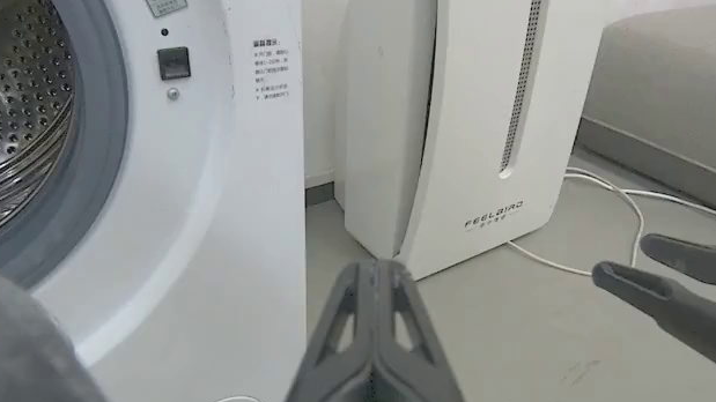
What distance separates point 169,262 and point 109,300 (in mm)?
56

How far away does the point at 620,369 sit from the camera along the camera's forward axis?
0.807 m

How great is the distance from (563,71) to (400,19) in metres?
0.262

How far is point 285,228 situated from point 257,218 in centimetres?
2.9

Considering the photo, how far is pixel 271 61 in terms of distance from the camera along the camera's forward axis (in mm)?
435

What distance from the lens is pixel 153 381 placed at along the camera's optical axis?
0.507m

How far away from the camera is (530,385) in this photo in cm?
77.9

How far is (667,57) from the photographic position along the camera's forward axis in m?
1.125

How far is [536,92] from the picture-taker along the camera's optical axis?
84.5cm

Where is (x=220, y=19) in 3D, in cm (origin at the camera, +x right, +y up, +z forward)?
(-9.9, 12.9, 41.7)

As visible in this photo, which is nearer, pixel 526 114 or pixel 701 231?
pixel 526 114

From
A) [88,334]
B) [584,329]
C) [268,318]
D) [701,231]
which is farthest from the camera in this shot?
[701,231]

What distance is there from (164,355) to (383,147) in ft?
1.723

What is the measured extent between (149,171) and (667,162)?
111.1cm

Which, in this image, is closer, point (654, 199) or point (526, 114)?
point (526, 114)

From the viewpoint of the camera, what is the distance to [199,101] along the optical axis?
0.435 metres

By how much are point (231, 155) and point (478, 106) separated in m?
0.451

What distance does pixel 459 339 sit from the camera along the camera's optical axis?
85.0 centimetres

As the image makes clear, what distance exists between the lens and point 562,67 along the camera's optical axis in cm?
85.6

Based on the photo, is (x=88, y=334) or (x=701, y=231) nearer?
(x=88, y=334)

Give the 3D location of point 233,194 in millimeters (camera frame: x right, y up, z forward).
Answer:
(-104, 4, 471)

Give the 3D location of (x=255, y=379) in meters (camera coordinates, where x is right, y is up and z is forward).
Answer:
(-0.109, -0.186, 0.578)

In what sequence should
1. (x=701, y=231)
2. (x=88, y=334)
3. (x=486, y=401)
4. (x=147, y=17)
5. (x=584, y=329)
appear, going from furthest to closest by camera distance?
1. (x=701, y=231)
2. (x=584, y=329)
3. (x=486, y=401)
4. (x=88, y=334)
5. (x=147, y=17)
